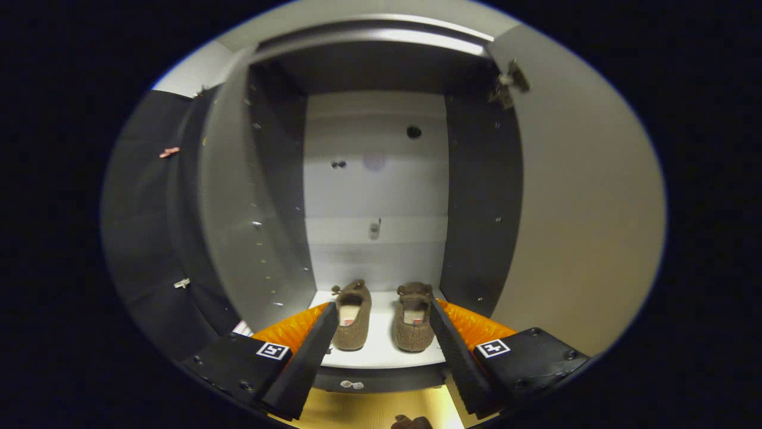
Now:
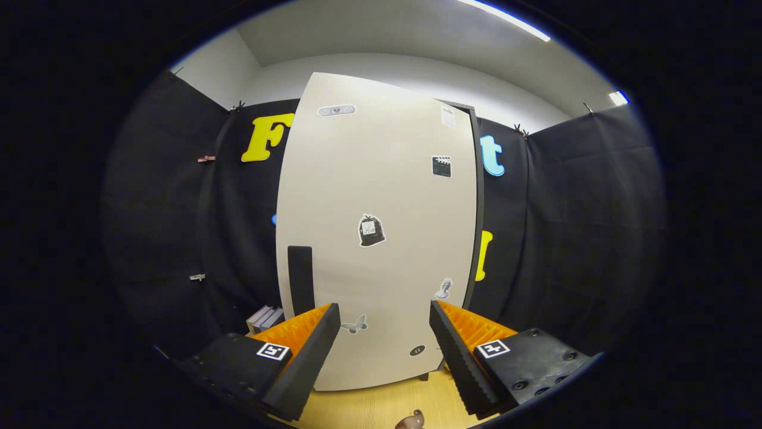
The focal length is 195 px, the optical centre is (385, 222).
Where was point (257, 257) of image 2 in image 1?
hidden
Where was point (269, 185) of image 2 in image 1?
hidden
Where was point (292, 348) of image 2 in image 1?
on the gripper
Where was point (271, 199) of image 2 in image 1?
hidden
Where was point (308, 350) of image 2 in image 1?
on the gripper
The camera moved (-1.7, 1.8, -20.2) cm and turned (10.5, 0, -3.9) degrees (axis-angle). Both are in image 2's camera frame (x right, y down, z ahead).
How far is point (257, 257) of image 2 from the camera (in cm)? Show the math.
Match in image 1: hidden, so can't triangulate
Estimated depth ≈ 69.8 cm
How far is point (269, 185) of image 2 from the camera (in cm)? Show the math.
Match in image 1: hidden, so can't triangulate
Estimated depth ≈ 70.5 cm
